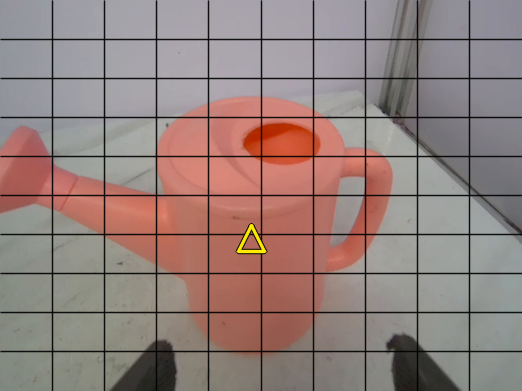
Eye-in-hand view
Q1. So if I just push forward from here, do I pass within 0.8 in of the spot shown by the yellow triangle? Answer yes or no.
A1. Yes

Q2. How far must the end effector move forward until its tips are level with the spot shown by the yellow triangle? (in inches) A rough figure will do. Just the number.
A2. 2

